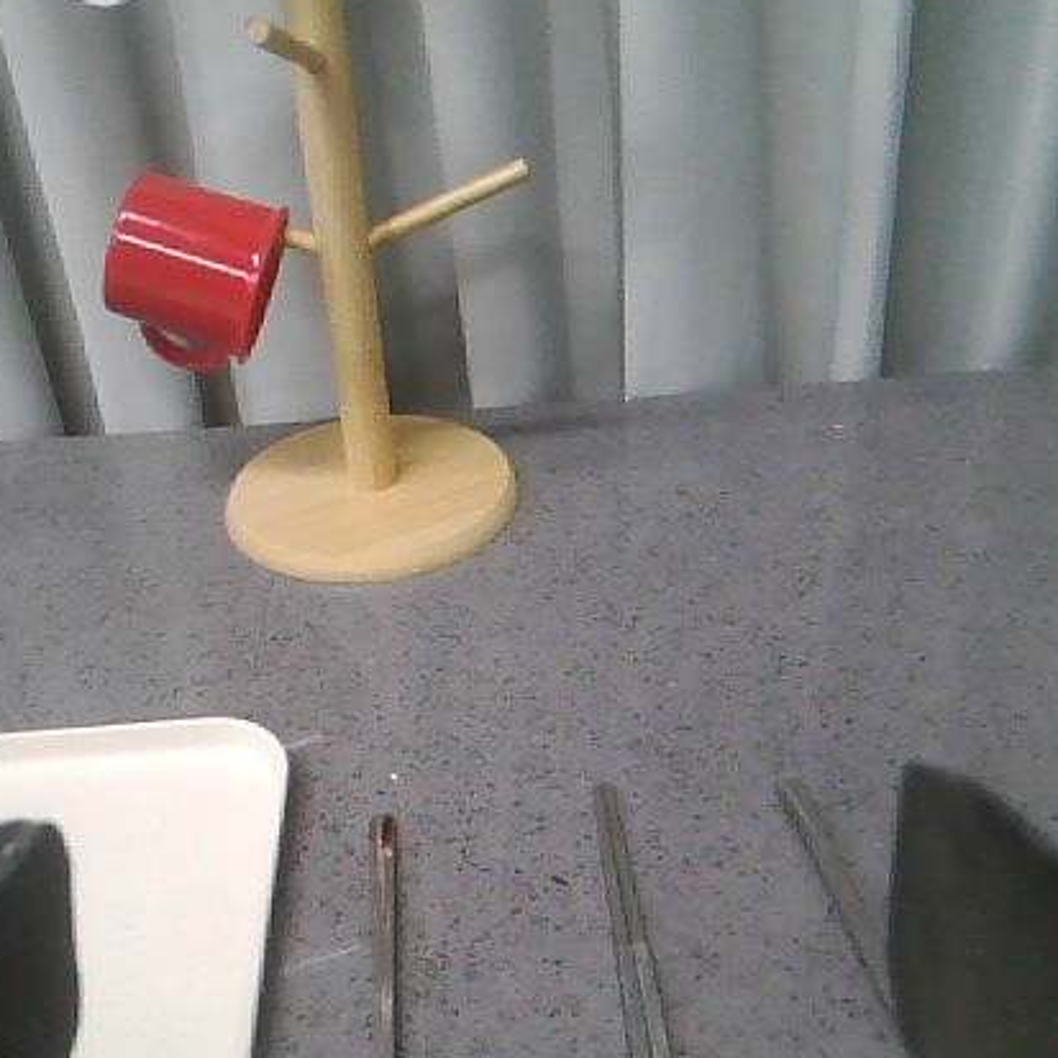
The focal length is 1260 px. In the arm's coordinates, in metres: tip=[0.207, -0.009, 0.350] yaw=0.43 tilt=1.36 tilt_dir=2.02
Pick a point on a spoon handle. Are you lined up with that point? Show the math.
Spoon handle: at (838, 897)
Spot straight below the gripper: below the picture
Offset right in the picture: about 0.090 m
Offset up in the picture: about 0.210 m
Picture right, in the arm's axes = (cos(yaw), sin(yaw)) = (cos(0.43), sin(0.43)) = (0.909, 0.417)
Picture up, in the arm's axes = (-sin(yaw), cos(yaw)) = (-0.417, 0.909)
Move = offset right * picture right + offset up * picture up = 0.090 * (0.909, 0.417) + 0.210 * (-0.417, 0.909) = (-0.006, 0.228) m
Goal = tip + move = (0.207, -0.009) + (-0.006, 0.228) = (0.201, 0.219) m
Length of the move = sqrt((-0.006)^2 + 0.228^2) = 0.228 m
Lined up (within 0.02 m)? 0.228 >= 0.02, so no
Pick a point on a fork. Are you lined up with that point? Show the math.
Fork: at (382, 972)
Spot straight below the gripper: below the picture
Offset right in the picture: about -0.059 m
Offset up in the picture: about 0.188 m
Picture right, in the arm's axes = (cos(yaw), sin(yaw)) = (cos(0.43), sin(0.43)) = (0.909, 0.417)
Picture up, in the arm's axes = (-sin(yaw), cos(yaw)) = (-0.417, 0.909)
Move = offset right * picture right + offset up * picture up = -0.059 * (0.909, 0.417) + 0.188 * (-0.417, 0.909) = (-0.132, 0.146) m
Goal = tip + move = (0.207, -0.009) + (-0.132, 0.146) = (0.075, 0.137) m
Length of the move = sqrt((-0.132)^2 + 0.146^2) = 0.197 m
Lined up (within 0.02 m)? 0.197 >= 0.02, so no
